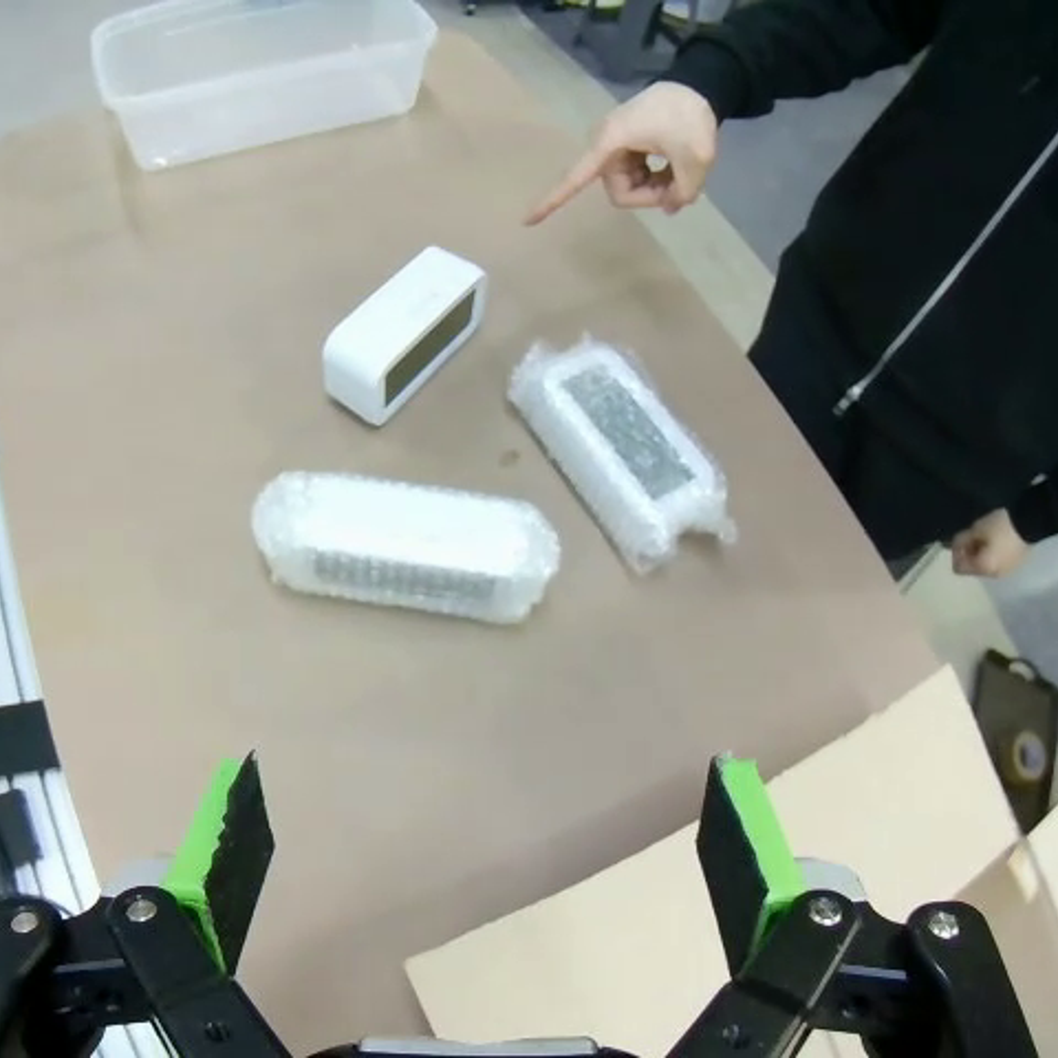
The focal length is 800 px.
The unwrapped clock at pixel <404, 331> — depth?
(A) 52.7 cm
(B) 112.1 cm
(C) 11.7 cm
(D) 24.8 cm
A

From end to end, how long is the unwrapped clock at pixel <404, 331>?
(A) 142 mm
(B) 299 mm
A

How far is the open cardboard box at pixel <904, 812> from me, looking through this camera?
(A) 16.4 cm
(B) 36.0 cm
B

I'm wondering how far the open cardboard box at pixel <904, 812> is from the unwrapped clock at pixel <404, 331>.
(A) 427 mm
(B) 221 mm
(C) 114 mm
A

